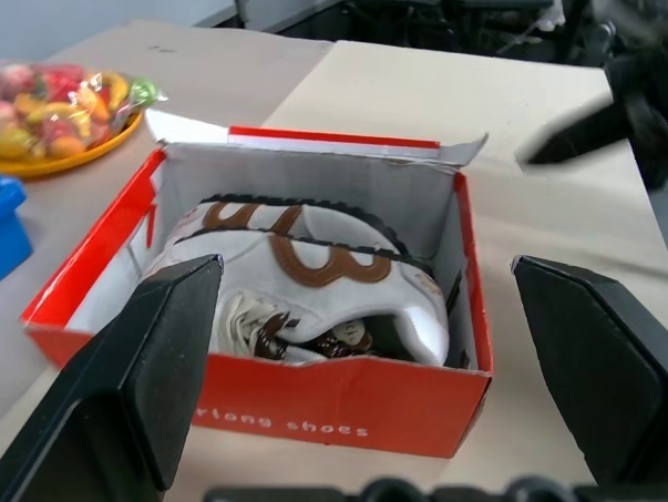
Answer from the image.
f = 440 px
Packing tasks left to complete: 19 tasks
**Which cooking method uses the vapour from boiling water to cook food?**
Steaming

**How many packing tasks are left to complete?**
19 tasks

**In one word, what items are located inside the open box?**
Shoes

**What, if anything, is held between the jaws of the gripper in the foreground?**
Nothing is held

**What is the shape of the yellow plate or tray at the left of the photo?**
Round

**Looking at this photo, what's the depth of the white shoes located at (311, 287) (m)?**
The depth is 0.205 metres.

